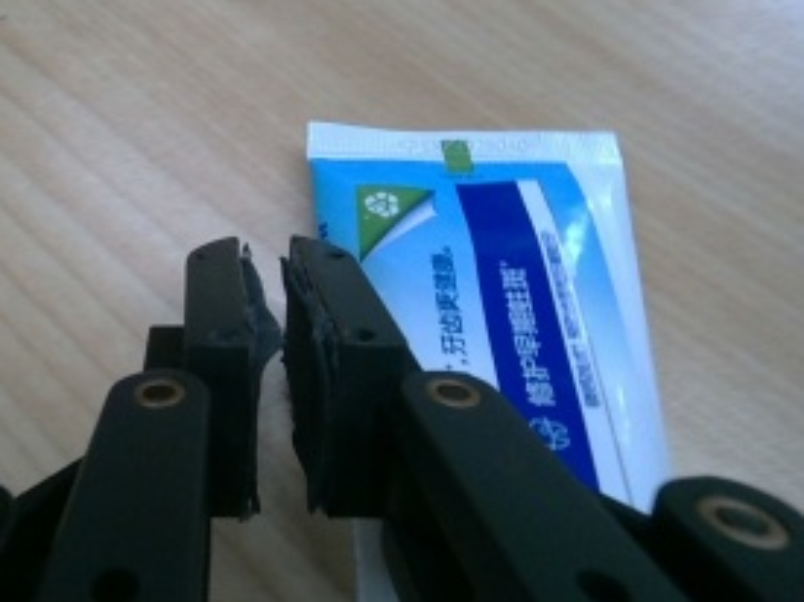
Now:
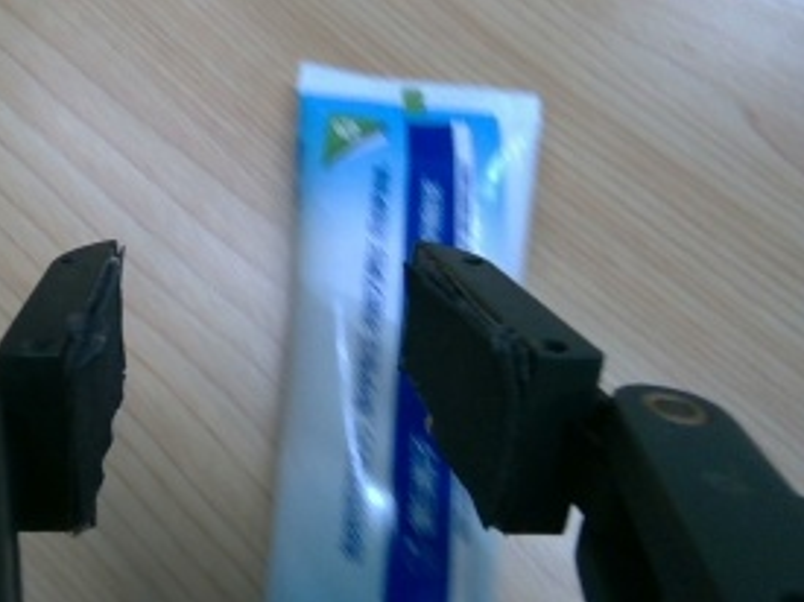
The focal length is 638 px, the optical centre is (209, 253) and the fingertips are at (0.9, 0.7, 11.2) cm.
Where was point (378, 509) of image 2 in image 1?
out of view
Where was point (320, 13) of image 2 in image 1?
[405, 49]
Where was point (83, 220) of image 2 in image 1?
[115, 316]
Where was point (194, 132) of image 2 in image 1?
[252, 202]
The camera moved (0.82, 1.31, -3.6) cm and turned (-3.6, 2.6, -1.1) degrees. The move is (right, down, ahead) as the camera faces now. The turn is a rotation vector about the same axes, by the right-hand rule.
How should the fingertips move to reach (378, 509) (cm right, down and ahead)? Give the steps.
Same point in image 1: out of view, so can't triangulate
Depth ≈ 13.5 cm
Right of the camera = (x − centre x) × depth ÷ focal length = (378 − 209) × 13.5 ÷ 638 = 3.6 cm
Down from the camera = (y − centre y) × depth ÷ focal length = (509 − 253) × 13.5 ÷ 638 = 5.4 cm
Offset = (right, down, depth) − fingertips = (3.6, 5.4, 13.5) − (0.9, 0.7, 11.2) = (2.7, 4.7, 2.3) cm
Between the fingers? no
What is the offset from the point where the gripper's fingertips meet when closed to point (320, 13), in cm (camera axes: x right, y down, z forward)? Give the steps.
Same point in image 1: (405, 49)
Lens distortion: small
Without the rotation = (405, 49) rotated by (3.6, -2.6, 1.1) degrees = (382, 10)
Shift in x = 382 − 320 = 62 px
Pixels from centre = 382 − 209 = 173 px
Depth = (focal length × move right − pixels from centre × move ahead) ÷ shift = (638 × 0.82 − 173 × (-3.6)) ÷ 62 = (523.16 − (-622.8)) ÷ 62 = 1145.96 ÷ 62 = 18.5 cm
Right of the camera = (x − centre x) × depth ÷ focal length = (320 − 209) × 18.5 ÷ 638 = 3.2 cm
Down from the camera = (y − centre y) × depth ÷ focal length = (13 − 253) × 18.5 ÷ 638 = -7.0 cm
Offset = (right, down, depth) − fingertips = (3.2, -7.0, 18.5) − (0.9, 0.7, 11.2) = (2.3, -7.7, 7.3) cm
Between the fingers? no
